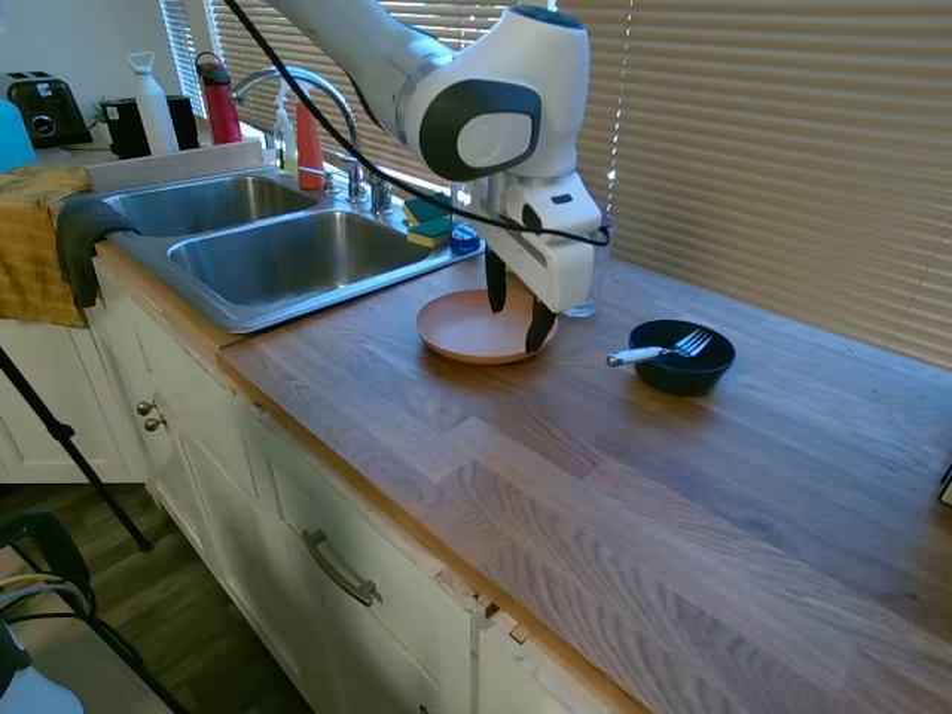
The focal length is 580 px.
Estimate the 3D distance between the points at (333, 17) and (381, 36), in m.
0.05
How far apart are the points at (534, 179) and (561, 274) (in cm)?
9.0
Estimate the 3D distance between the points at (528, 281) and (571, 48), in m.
0.22
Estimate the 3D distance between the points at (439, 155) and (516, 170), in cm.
9.6
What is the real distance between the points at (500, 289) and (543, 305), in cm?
11.3
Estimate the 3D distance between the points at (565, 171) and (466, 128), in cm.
13.1
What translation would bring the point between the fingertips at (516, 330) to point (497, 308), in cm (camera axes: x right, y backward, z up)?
-2.3, -2.0, 2.9
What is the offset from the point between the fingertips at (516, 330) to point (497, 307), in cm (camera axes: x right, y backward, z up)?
-2.3, -1.9, 3.1
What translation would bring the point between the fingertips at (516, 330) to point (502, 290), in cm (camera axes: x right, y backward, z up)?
-1.8, -0.5, 4.9
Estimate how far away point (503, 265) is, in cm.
69.2
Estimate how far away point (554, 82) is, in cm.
48.2
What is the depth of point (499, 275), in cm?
69.9
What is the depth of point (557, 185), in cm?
54.6
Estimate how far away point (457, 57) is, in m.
0.46
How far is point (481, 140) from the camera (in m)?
0.47
